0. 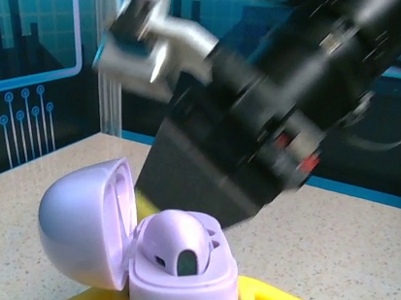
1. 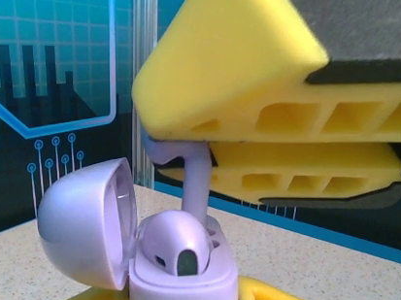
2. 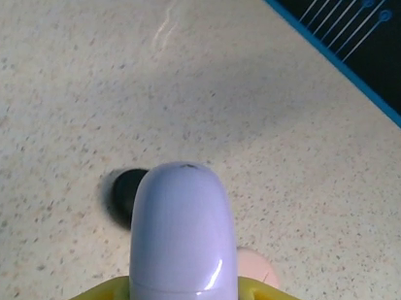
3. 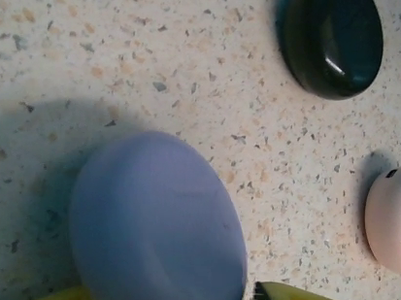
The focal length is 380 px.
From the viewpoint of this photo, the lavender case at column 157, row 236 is 6.9 cm away.
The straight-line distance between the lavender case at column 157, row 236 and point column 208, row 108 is 6.2 cm.
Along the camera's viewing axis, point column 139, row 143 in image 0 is 83.9 cm out.
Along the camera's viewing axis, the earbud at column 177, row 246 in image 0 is 6.3 cm out.
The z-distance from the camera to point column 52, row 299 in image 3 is 7.4 cm.
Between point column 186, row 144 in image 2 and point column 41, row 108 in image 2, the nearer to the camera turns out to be point column 41, row 108 in image 2.
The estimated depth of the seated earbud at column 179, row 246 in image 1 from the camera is 6.3 cm.
